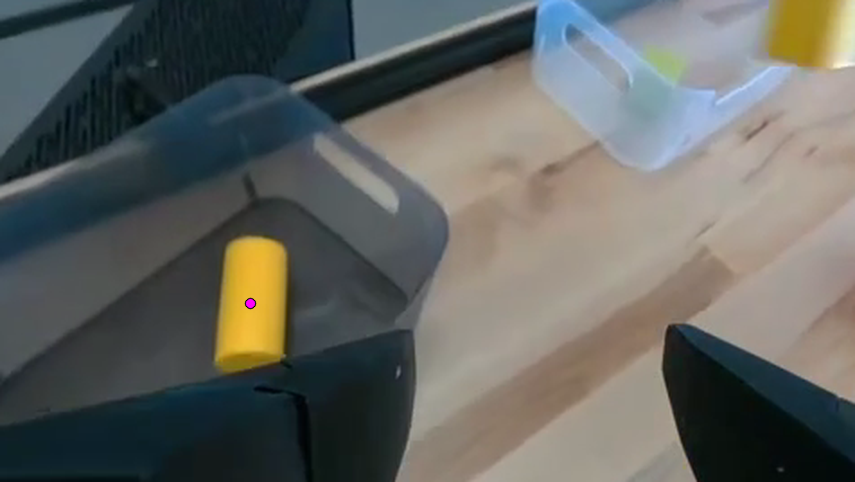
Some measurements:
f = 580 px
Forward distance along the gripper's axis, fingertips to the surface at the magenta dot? 15.1 centimetres.
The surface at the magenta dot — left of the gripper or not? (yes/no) Yes.
